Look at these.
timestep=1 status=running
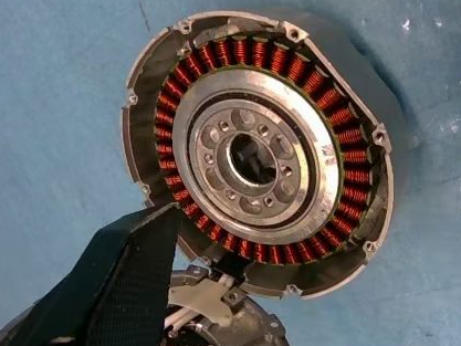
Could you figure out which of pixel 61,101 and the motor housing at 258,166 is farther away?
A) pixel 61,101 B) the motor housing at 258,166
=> A
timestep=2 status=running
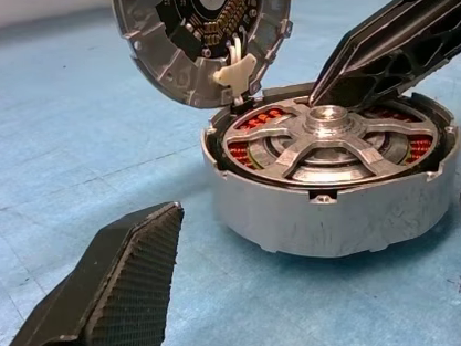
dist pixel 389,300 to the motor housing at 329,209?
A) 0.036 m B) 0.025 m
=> A
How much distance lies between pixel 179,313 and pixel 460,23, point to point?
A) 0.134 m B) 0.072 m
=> A
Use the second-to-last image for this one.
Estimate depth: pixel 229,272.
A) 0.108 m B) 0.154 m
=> B
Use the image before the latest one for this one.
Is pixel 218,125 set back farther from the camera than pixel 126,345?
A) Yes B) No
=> A
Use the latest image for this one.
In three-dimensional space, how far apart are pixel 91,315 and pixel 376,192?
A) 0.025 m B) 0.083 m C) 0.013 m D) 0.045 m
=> B
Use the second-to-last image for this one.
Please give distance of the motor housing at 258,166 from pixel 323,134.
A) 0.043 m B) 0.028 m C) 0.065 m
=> B
